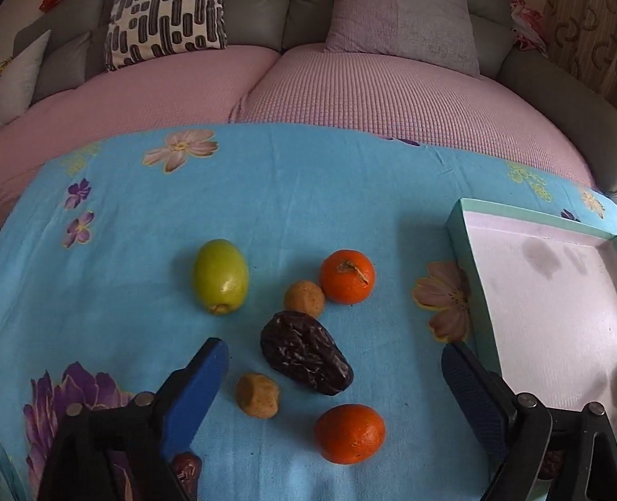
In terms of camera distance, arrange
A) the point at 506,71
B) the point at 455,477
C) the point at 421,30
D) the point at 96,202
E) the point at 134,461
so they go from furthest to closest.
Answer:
the point at 506,71 > the point at 421,30 > the point at 96,202 > the point at 455,477 > the point at 134,461

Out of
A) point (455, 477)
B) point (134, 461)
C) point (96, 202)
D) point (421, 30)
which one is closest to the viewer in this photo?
point (134, 461)

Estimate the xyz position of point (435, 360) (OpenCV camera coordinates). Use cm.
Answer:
(8.1, 7.1, 15.7)

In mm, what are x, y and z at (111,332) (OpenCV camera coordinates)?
(-142, 56, 157)

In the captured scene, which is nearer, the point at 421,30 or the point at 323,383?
the point at 323,383

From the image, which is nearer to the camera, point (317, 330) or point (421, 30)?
point (317, 330)

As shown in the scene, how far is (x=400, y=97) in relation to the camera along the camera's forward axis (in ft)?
1.239

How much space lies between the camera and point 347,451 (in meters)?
0.107

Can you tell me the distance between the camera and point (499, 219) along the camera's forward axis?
0.213 metres

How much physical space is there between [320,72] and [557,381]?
0.552 m

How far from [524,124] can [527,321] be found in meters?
0.450

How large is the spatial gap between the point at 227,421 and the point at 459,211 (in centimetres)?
21.9

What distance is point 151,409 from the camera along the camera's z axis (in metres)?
0.062

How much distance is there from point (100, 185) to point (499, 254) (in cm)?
40.7

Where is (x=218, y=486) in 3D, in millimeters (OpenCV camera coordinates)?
(-54, 129, 108)

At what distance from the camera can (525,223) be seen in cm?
21.3

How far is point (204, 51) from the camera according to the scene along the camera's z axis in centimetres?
54.8

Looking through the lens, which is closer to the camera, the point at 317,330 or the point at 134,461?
the point at 134,461

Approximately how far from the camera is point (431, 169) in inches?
10.70

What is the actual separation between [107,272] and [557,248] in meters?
0.436

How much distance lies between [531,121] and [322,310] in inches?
23.82

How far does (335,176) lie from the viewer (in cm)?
25.3

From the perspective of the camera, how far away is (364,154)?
27.6cm
